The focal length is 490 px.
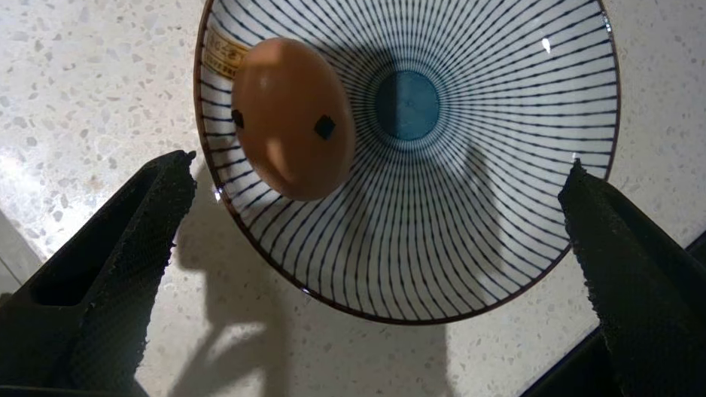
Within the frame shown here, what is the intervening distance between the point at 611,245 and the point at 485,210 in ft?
0.396

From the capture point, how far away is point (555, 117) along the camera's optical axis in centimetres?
21.8

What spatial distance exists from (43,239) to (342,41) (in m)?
0.138

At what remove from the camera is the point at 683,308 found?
0.266ft

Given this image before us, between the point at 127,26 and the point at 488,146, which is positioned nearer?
the point at 127,26

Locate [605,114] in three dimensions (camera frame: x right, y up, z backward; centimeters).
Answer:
(10.8, 3.6, -21.2)

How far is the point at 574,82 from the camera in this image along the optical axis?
0.215 meters

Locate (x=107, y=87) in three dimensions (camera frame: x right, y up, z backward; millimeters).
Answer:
(-92, 42, -177)

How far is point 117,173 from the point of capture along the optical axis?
0.180 metres

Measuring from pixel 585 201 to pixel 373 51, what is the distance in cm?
11.7

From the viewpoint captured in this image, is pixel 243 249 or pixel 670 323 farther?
pixel 243 249

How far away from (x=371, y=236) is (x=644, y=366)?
12.8cm

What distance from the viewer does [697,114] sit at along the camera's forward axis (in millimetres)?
269

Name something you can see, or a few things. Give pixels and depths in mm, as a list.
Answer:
- striped shallow bowl (449, 229): 217 mm
- speckled pinkish-brown egg (293, 117): 154 mm

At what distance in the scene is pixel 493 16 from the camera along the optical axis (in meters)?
0.211

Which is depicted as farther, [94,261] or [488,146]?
[488,146]

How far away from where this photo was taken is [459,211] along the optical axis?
218mm

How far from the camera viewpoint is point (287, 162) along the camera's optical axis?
16.0cm
